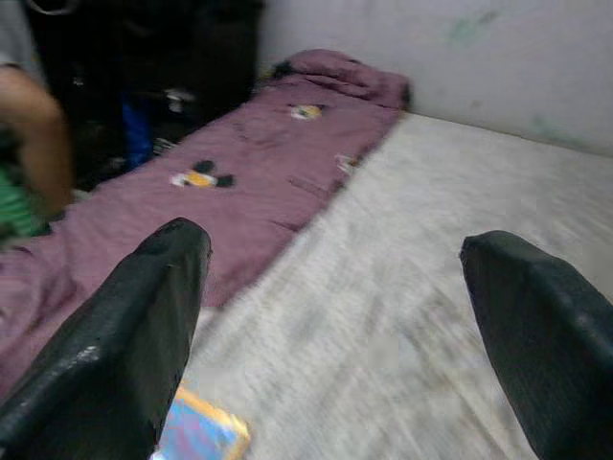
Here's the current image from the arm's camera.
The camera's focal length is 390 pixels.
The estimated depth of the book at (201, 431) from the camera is 16.7in.
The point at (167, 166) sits 34.5in from the camera.
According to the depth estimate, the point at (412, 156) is 40.6in from the camera.
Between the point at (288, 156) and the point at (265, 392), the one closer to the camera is the point at (265, 392).
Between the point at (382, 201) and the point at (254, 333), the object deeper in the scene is the point at (382, 201).
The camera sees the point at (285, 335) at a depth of 21.4in.
